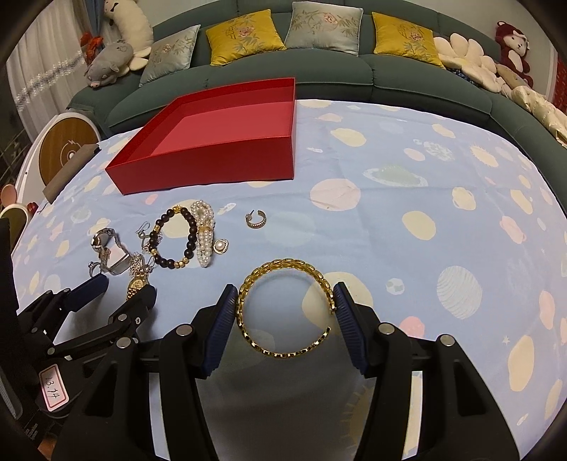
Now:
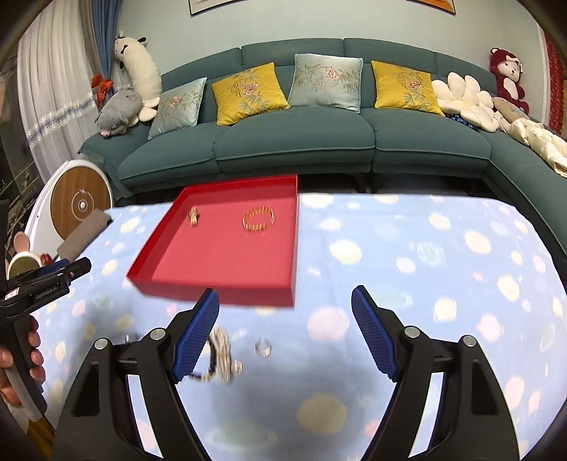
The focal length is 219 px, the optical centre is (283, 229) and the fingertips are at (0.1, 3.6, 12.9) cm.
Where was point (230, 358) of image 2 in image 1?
[214, 234]
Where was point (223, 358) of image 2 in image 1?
[204, 232]
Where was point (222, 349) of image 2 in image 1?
[204, 224]
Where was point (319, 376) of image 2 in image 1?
[329, 248]
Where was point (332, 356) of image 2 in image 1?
[343, 226]
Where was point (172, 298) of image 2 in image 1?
[154, 189]
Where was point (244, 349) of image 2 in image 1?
[231, 223]
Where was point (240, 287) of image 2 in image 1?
[231, 143]
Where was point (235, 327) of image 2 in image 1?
[223, 203]
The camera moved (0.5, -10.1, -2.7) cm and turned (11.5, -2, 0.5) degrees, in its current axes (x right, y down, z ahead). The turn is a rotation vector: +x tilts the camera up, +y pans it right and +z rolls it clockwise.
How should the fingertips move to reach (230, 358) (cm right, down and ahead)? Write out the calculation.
In image 1: (214, 234)
Lens distortion: too large to triangulate
Estimated depth ~ 20.9 cm
Right of the camera ~ -5.9 cm
Down from the camera ~ 14.3 cm
From the fingertips = (right, down, depth) - fingertips = (-5.9, 14.3, 20.9) - (0.1, 3.6, 12.9) = (-6.0, 10.7, 8.0) cm
If I closed now, would that point be between the fingertips? no
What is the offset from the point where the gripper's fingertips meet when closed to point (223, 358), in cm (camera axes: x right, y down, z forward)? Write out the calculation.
In image 1: (204, 232)
Lens distortion: too large to triangulate
Estimated depth ~ 20.3 cm
Right of the camera ~ -6.7 cm
Down from the camera ~ 14.1 cm
From the fingertips = (right, down, depth) - fingertips = (-6.7, 14.1, 20.3) - (0.1, 3.6, 12.9) = (-6.8, 10.5, 7.4) cm
If I closed now, would that point be between the fingertips? no
